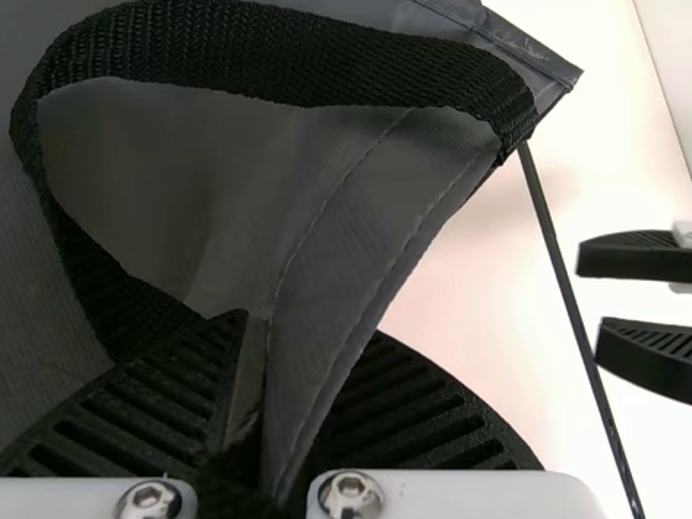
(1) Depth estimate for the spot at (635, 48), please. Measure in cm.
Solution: 68.8
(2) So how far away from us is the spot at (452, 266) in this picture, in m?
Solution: 0.439
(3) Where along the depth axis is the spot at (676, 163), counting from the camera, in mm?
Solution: 685
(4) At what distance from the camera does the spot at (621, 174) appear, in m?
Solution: 0.608
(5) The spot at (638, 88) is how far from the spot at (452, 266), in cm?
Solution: 40.0
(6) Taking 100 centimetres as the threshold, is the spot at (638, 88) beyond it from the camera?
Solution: no
